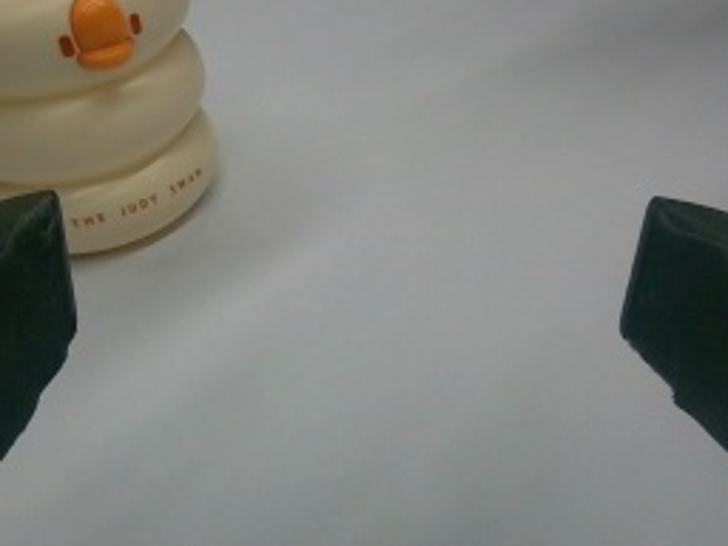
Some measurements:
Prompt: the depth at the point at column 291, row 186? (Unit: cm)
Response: Around 26.3 centimetres.

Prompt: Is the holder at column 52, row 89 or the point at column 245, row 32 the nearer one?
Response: The holder at column 52, row 89.

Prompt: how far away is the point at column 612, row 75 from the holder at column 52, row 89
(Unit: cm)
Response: Around 28.4 centimetres.

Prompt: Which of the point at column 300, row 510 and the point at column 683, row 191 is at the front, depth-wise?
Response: The point at column 300, row 510.

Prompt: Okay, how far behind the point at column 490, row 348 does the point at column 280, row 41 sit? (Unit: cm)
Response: Around 19.5 centimetres.

